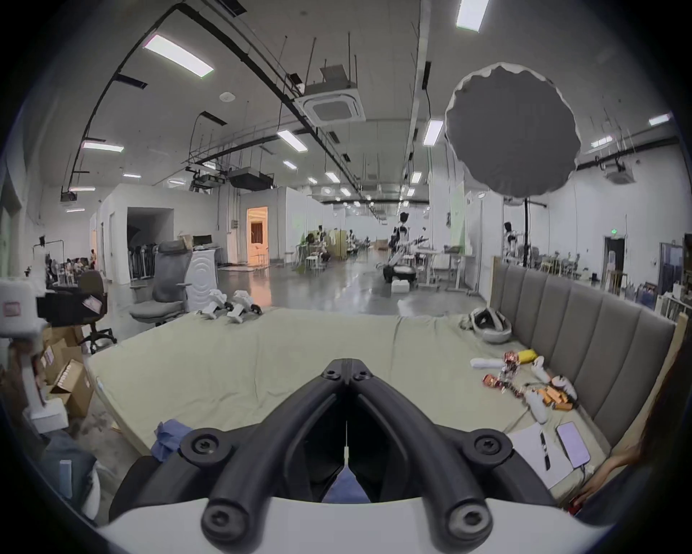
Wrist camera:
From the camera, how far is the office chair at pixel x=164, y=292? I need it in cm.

155.7 cm.

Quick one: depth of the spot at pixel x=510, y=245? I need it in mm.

3926 mm.

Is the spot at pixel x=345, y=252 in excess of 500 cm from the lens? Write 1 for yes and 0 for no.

1

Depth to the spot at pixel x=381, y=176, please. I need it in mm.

8029 mm.

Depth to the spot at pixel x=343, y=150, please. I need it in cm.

764.1 cm.

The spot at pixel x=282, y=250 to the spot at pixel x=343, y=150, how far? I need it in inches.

194.1 in.

